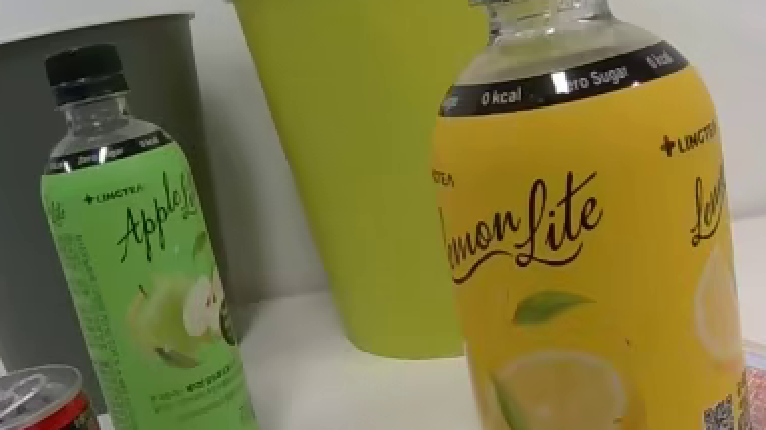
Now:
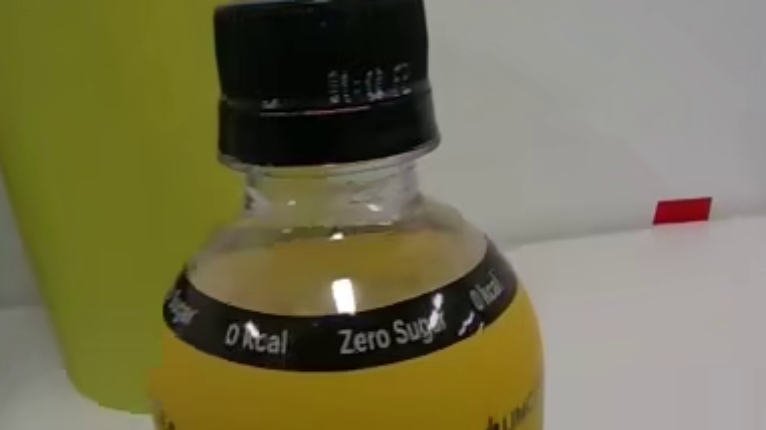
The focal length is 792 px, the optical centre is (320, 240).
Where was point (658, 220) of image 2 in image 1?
out of view
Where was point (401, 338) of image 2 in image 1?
[596, 82]
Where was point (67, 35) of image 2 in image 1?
[341, 34]
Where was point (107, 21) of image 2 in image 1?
[371, 18]
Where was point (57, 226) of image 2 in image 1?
[337, 197]
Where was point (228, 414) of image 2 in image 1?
[485, 148]
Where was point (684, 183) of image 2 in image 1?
out of view
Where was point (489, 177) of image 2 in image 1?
[738, 148]
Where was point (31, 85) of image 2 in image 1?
[314, 80]
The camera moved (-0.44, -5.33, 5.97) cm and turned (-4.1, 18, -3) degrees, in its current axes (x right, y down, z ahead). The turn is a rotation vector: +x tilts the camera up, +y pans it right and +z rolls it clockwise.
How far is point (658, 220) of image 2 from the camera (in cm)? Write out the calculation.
In image 1: out of view, so can't triangulate
Estimated depth ≈ 59.2 cm
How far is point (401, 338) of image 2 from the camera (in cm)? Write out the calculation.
In image 1: (596, 82)
Lens distortion: small
With the camera's turn undone = (596, 82) rotated by (4.1, -18, 3) degrees = (348, 40)
Disparity in y = 40 − 338 = -298 px
Pixels from centre = 40 − 240 = -200 px
Depth = (focal length × move down − pixels from centre × move ahead) ÷ disparity = (792 × (-5.33) − (-200) × 5.97) ÷ (-298) = (-4221.36 − (-1194)) ÷ (-298) = -3027.36 ÷ (-298) = 10.2 cm
